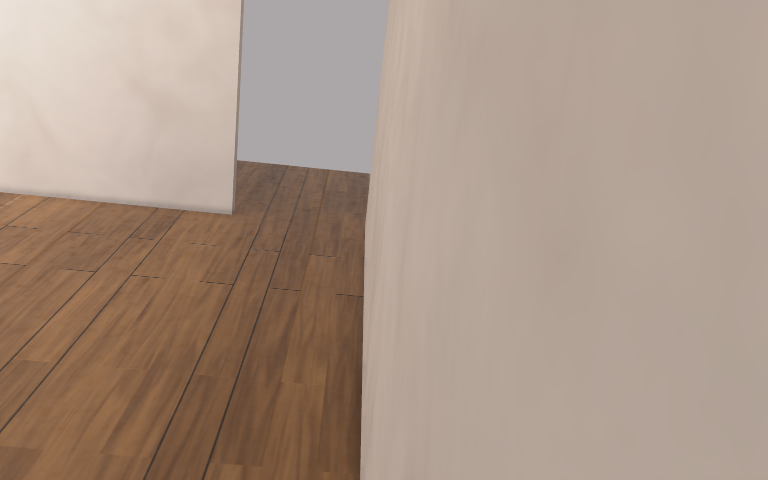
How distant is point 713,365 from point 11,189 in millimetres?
3889

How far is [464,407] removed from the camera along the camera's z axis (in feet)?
1.644

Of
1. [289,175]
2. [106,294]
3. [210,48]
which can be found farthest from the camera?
[289,175]

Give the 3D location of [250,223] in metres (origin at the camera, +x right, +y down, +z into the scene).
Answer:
(-0.641, -0.079, 3.532)

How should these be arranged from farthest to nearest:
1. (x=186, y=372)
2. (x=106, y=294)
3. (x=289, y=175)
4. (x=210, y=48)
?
(x=289, y=175)
(x=210, y=48)
(x=106, y=294)
(x=186, y=372)

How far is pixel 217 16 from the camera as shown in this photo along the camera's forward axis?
3327mm

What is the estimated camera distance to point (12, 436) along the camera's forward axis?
179.7 centimetres

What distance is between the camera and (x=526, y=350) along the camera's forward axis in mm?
354

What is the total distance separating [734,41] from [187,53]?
11.284 feet

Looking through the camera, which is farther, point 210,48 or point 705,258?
point 210,48

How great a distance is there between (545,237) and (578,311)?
0.208 feet

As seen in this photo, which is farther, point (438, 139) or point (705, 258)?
point (438, 139)

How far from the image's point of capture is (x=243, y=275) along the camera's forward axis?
2.914 metres

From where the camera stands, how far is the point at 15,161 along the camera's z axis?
11.563ft

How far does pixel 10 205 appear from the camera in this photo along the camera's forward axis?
340.3 centimetres

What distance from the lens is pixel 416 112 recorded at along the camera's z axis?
115.4 cm

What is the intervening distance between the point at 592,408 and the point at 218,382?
6.529 feet

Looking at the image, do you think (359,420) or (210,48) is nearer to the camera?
(359,420)

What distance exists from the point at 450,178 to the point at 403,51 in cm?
108.6

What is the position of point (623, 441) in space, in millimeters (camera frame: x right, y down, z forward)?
(74, 62, 228)

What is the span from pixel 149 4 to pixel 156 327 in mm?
1640

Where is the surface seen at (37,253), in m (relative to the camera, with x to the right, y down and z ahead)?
(-1.364, 0.053, 2.899)

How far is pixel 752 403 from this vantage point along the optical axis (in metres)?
0.160
